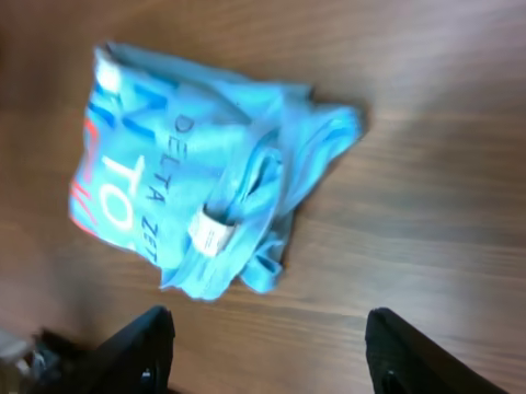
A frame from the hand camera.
Which side should the gripper move toward to decrease its distance from the little white tag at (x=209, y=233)? left
Which direction in the image should the blue fabric at (x=214, y=138) move to be in line with the gripper? Say right or left. right
